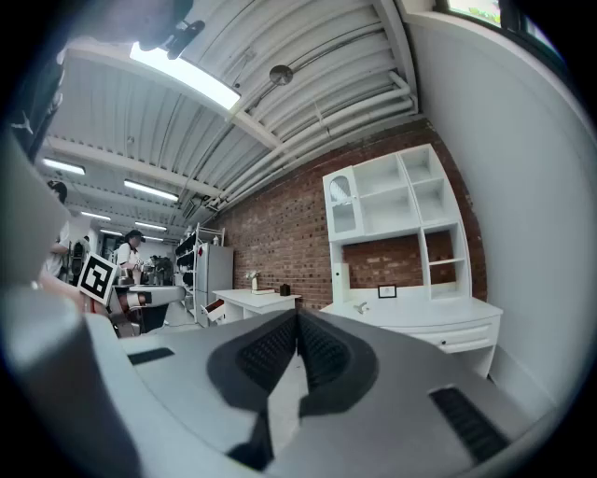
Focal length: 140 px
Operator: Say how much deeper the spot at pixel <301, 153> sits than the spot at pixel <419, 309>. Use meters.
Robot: around 1.13 meters
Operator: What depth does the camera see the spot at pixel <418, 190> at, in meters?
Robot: around 0.90 meters
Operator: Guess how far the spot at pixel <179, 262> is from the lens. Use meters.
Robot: around 2.98 meters
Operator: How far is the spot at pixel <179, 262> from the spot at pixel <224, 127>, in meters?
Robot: around 3.39 meters
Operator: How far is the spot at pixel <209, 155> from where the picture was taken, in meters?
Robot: around 1.97 meters
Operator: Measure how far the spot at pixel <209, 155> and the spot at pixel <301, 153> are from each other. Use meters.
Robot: around 1.64 meters
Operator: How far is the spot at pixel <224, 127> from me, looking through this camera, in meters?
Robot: around 1.34 meters
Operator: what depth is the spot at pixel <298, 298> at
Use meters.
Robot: around 1.65 meters
